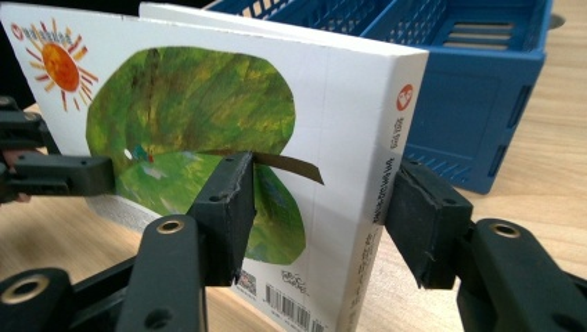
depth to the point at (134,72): 10.8 cm
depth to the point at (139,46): 10.0 cm
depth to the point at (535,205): 17.4 cm
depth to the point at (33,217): 25.1 cm
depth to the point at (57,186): 15.1 cm
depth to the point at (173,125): 10.9 cm
